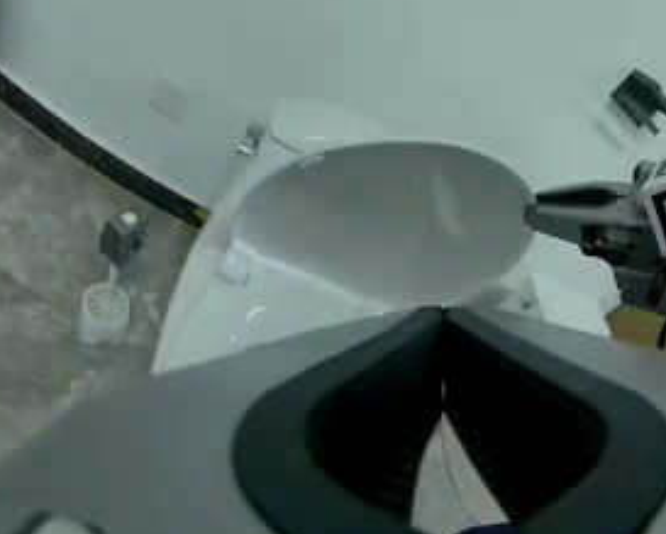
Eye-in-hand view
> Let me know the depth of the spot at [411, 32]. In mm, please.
Roughly 678 millimetres from the viewpoint.
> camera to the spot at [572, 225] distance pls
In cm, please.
Around 30.6 centimetres.
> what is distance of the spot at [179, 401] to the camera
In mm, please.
About 81 millimetres from the camera.
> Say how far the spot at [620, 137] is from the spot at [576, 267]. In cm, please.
approx 56.4 centimetres
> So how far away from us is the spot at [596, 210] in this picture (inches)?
It's 11.2 inches away.
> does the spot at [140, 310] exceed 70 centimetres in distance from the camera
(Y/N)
Y.
